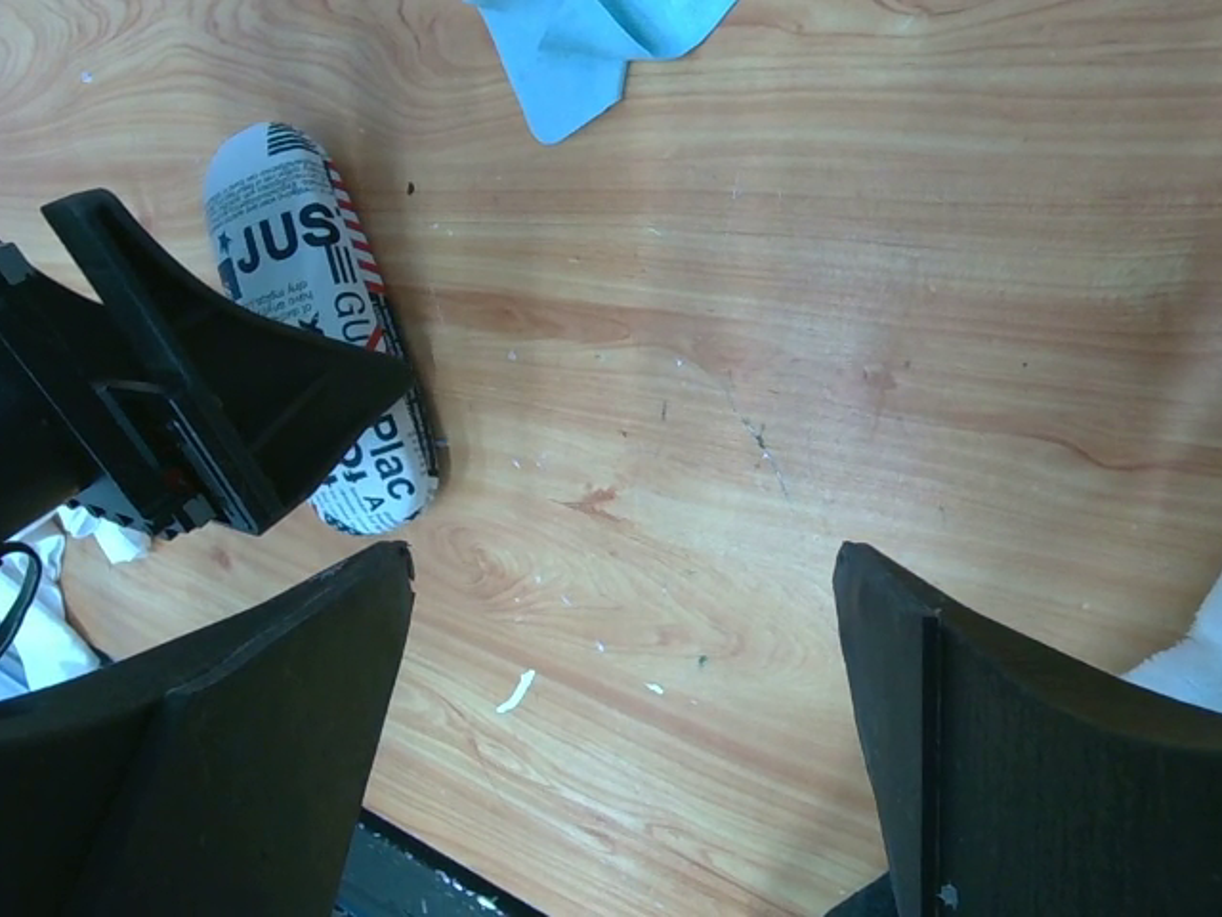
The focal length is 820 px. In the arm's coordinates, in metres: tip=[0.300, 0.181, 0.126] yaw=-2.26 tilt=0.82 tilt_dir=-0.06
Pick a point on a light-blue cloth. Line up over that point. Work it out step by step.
Light-blue cloth: pixel (568, 42)
Going straight down, the gripper lands at: (833, 449)
Gap right in the picture ≈ -0.082 m
Gap up in the picture ≈ 0.117 m
Picture right, in the arm's axes = (cos(yaw), sin(yaw)) = (cos(-2.26), sin(-2.26)) = (-0.636, -0.772)
Picture up, in the arm's axes = (-sin(yaw), cos(yaw)) = (0.772, -0.636)
Move = gap right × picture right + gap up × picture up = -0.082 × (-0.636, -0.772) + 0.117 × (0.772, -0.636) = (0.142, -0.011) m
New position = tip + move = (0.300, 0.181) + (0.142, -0.011) = (0.442, 0.170) m
Length of the move = √(0.142² + (-0.011)²) = 0.142 m
Lined up to begin with (within 0.02 m)? 0.142 ≥ 0.02, so no
